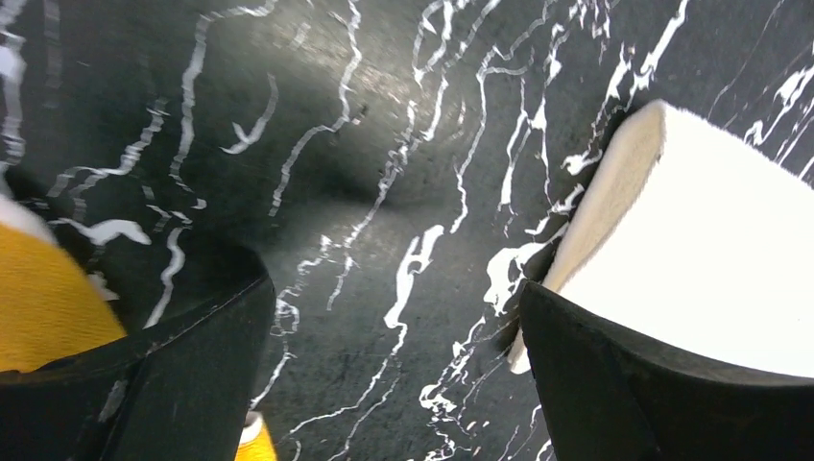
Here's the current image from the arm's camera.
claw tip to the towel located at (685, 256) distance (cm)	20.6
